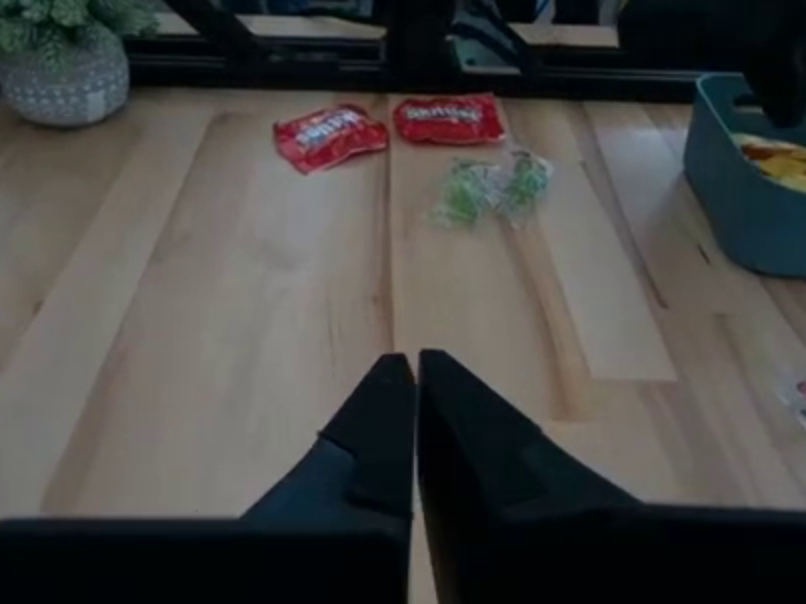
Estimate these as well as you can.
Report the depth value at the red packet at (335,133). I need it in inches.
It's roughly 18.4in from the lens.
In the real world, how long is the red packet at (335,133) (inches)?
I make the red packet at (335,133) about 3.1in.
From the camera, how far is the teal bin at (783,237) (inches)?
Roughly 13.4in.
